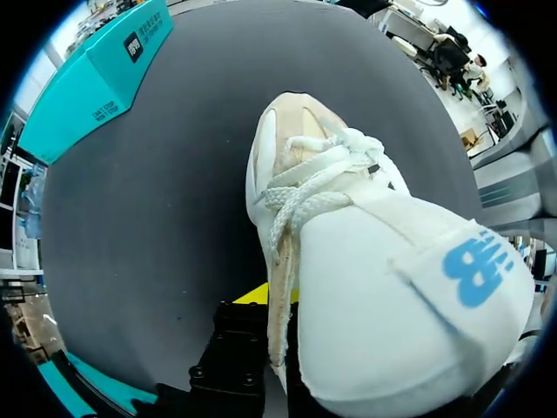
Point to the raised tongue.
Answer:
[392,288]

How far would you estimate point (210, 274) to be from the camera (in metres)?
0.158

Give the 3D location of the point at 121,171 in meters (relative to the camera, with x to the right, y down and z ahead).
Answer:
(-0.195, -0.053, 0.165)

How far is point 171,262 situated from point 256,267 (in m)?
0.085

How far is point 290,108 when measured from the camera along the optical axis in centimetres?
11.7

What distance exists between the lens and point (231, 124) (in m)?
0.185

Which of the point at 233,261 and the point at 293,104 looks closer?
the point at 293,104

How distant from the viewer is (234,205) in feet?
0.559

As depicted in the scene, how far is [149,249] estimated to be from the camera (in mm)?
155

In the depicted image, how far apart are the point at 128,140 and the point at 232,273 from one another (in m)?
0.221

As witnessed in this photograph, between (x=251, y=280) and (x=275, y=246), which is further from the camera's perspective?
(x=251, y=280)

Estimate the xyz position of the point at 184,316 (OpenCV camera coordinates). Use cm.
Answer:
(-9.3, 10.4, 14.7)

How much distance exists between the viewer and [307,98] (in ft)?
0.404

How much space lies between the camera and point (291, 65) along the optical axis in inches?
8.30

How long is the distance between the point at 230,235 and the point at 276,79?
210mm

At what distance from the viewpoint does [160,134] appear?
177 millimetres

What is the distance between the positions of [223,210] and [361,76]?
1.001 feet

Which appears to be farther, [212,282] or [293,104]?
[212,282]
